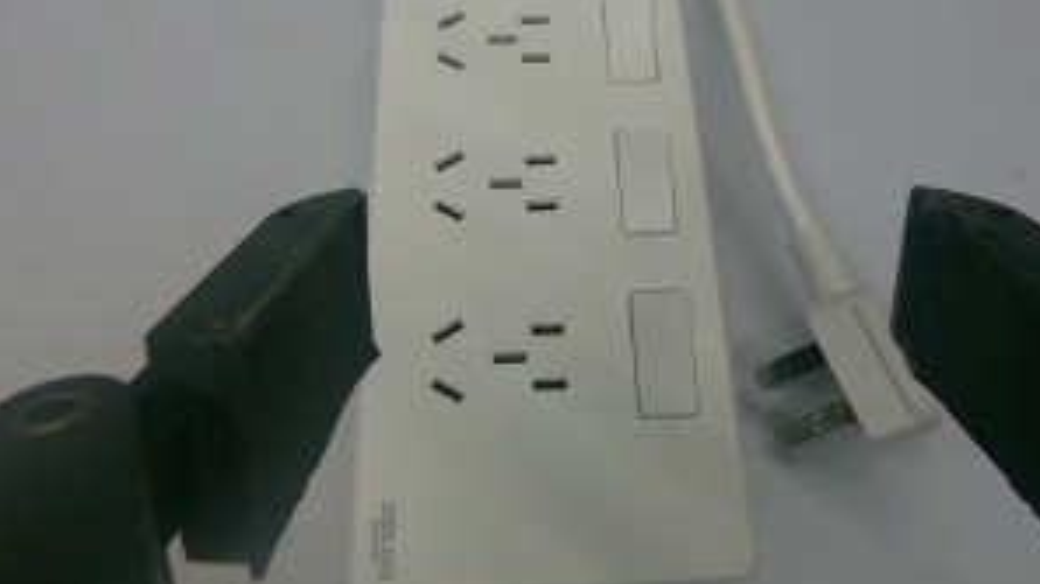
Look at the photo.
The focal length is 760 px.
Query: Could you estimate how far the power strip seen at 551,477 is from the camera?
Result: 6.5 inches.
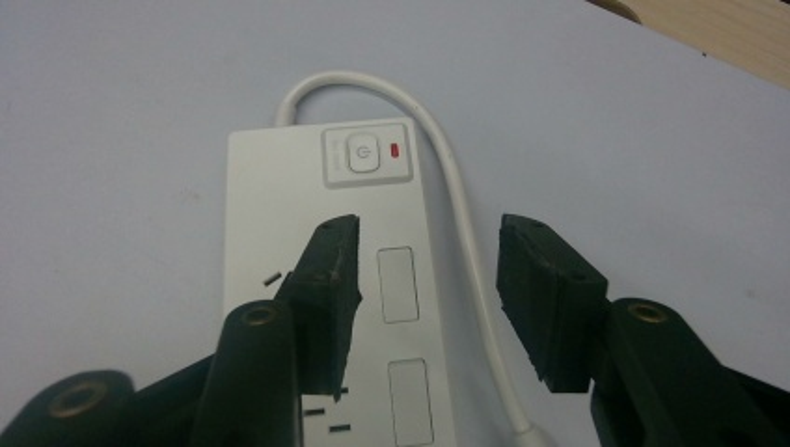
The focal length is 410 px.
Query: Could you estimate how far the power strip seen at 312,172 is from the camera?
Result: 6.9 inches.
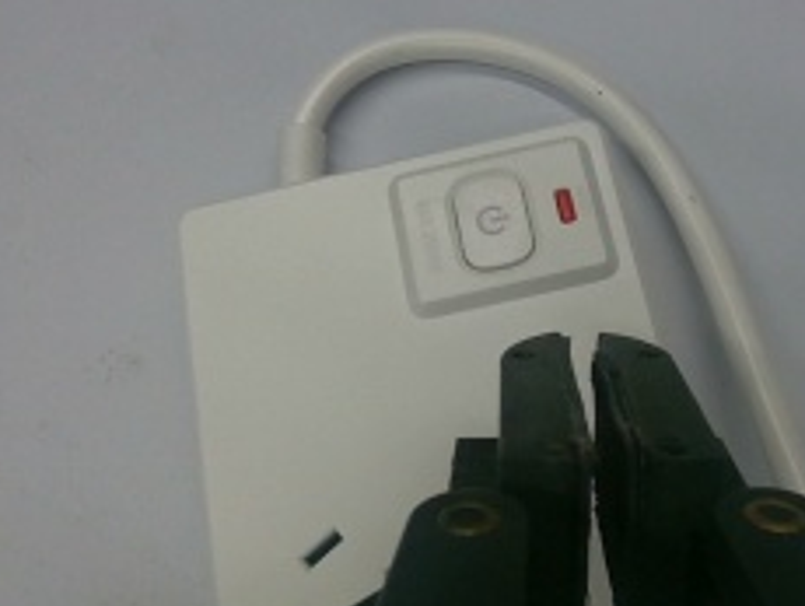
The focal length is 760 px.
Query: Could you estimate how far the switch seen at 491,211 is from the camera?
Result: 5.5 inches.
